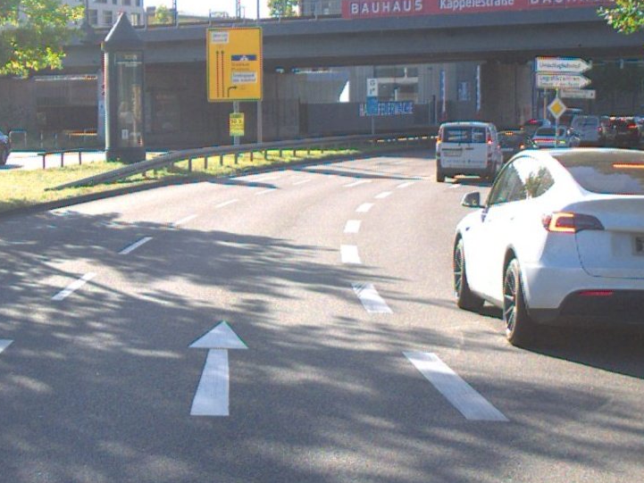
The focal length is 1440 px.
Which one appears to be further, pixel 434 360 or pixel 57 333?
pixel 57 333

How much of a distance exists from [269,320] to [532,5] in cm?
6159

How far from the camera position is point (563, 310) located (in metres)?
11.3

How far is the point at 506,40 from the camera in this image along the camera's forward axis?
7631cm

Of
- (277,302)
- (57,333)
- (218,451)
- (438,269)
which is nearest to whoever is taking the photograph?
(218,451)

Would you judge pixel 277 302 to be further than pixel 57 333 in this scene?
Yes

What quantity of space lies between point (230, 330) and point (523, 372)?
3019mm

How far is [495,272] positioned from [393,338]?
153 centimetres

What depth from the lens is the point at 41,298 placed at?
14.9 metres

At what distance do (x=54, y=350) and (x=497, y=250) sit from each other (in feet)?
14.4

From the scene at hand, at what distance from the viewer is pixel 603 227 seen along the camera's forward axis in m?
11.2

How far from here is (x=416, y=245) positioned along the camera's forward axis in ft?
78.8

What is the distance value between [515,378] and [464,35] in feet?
224

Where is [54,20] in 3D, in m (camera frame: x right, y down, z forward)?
(-6.30, -4.95, 33.49)

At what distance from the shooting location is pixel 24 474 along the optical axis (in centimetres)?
699

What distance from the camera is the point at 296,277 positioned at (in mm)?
18220

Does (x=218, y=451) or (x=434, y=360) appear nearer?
(x=218, y=451)

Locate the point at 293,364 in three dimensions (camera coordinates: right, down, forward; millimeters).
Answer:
(-219, 874, 10868)

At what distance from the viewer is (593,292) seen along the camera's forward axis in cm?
1112

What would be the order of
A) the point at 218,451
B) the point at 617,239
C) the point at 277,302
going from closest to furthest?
the point at 218,451 < the point at 617,239 < the point at 277,302

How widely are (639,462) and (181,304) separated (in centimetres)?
775

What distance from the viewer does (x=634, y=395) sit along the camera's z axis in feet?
32.1

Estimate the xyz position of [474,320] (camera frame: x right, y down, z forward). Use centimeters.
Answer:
(148, 73, 1435)
